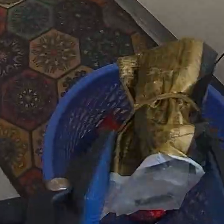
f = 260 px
Q: please estimate depth for the grey plastic wrapper @ [155, 183]
Give it in millimetres.
A: 102 millimeters.
Q: depth from camera for the blue perforated basket @ [57, 132]
Give it in millimetres.
A: It's 304 millimeters away.
Q: How far does the blue perforated basket @ [57, 132] sit from the grey plastic wrapper @ [155, 183]? Give it in millimetres.
A: Around 217 millimeters.
